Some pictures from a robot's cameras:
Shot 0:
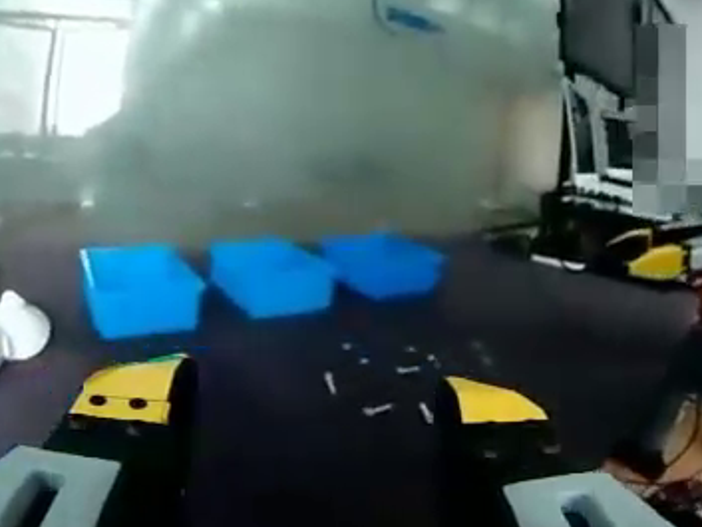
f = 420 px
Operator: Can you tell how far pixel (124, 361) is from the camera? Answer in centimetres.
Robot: 34.2
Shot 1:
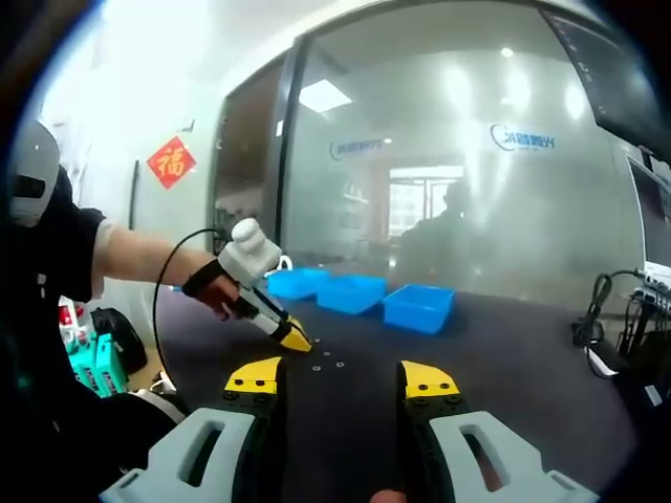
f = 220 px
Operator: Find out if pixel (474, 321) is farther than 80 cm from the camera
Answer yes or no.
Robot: No
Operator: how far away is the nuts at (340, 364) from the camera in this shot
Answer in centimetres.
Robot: 27.6
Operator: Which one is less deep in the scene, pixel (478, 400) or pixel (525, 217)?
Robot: pixel (478, 400)
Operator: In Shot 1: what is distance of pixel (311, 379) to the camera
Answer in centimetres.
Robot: 23.8
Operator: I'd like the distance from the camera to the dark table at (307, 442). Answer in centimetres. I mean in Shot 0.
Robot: 28.2
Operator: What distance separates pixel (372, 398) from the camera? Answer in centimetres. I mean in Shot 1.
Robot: 20.6
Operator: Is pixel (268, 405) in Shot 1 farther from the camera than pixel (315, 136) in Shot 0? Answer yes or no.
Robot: No
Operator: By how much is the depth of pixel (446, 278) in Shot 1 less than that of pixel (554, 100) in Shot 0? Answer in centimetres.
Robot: 67.4
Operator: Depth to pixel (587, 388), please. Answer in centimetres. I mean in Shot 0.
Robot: 35.1
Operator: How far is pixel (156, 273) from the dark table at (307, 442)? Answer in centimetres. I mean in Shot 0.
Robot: 33.4
